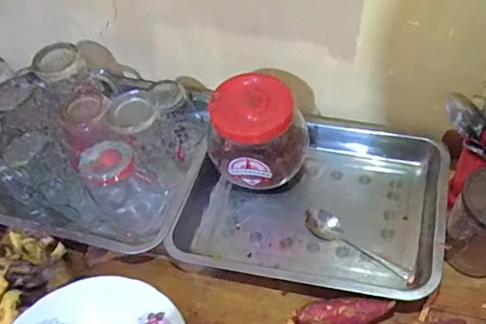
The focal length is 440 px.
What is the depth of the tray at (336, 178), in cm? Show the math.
Edges: (193, 181), (445, 222)
Real size ≈ 34.9 cm
Apparent size = √((445 - 193)² + (222 - 181)²) = 255 px
Distance from the camera = focal length × real size / apparent size = 440 × 34.9 / 255 = 60.2 cm
